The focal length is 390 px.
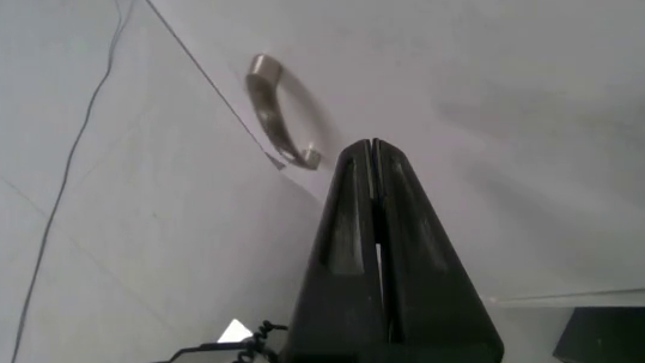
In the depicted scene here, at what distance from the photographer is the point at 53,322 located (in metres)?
1.036

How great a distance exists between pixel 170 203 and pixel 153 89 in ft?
1.220

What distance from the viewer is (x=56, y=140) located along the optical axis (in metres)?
1.209

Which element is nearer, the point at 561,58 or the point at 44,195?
the point at 561,58

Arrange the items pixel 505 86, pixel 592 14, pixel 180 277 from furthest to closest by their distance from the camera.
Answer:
pixel 180 277 → pixel 505 86 → pixel 592 14

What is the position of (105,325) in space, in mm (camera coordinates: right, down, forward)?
(-544, 362, 1012)

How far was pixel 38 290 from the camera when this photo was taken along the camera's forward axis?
3.509 feet

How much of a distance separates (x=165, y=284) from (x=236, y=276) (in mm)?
187

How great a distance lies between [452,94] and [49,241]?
1241mm

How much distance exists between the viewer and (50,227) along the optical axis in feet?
3.682

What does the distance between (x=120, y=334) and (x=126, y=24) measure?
3.139 ft

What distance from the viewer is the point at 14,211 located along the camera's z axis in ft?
3.793

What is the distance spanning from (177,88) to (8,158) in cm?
55.2

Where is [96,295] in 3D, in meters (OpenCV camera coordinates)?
(-0.583, 0.294, 1.040)

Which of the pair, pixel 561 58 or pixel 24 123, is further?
pixel 24 123

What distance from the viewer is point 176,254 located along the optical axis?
1038 mm

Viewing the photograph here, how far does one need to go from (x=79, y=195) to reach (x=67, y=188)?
4.8cm

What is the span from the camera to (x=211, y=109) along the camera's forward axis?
1140 millimetres

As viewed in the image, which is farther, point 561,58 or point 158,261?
point 158,261

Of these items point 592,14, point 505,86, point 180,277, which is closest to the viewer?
point 592,14

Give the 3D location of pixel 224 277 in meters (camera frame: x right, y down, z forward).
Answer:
(-0.246, 0.241, 0.999)

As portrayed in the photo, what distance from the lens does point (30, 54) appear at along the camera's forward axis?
4.371 feet

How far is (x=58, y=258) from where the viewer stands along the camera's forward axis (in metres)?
1.090
